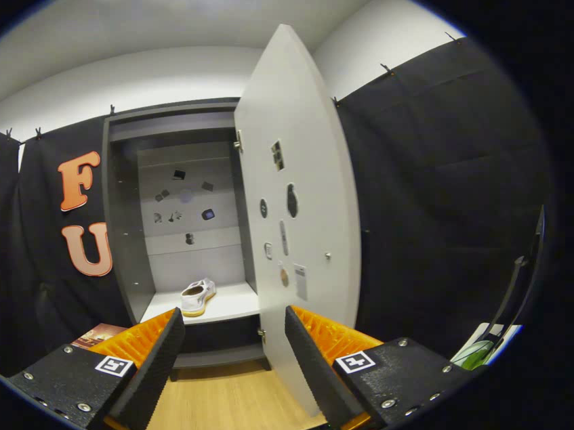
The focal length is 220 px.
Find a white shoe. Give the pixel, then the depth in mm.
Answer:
[198, 296], 520 mm

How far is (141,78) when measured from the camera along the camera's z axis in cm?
92.6

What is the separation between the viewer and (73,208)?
0.664m

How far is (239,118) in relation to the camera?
0.472 m

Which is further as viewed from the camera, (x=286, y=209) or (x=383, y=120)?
(x=383, y=120)

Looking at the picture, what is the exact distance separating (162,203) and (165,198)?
21 mm

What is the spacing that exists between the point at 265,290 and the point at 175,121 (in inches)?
20.56

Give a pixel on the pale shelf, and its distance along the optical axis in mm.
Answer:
(232, 303), 577 mm

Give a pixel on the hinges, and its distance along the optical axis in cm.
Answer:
(238,143), 50.3 cm

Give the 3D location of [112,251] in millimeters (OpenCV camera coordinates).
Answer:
(-378, 94, 372)

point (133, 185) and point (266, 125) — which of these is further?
point (133, 185)

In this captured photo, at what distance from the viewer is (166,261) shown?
0.681 m

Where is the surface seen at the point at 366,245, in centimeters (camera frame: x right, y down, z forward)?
(43.4, 18.0, 112.8)

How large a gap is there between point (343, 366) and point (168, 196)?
78.2 centimetres

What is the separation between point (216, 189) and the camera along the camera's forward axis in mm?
769

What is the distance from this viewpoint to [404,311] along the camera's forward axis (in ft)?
2.910

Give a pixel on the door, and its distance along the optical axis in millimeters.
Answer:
(300, 210), 269 millimeters

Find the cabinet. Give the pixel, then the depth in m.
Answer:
(175, 217), 0.704 m

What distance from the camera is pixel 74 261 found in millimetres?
651

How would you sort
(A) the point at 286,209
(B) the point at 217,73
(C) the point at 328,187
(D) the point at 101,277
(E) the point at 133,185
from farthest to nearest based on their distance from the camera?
1. (B) the point at 217,73
2. (D) the point at 101,277
3. (E) the point at 133,185
4. (A) the point at 286,209
5. (C) the point at 328,187

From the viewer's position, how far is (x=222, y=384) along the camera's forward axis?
0.473 m

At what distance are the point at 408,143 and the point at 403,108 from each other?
0.648ft
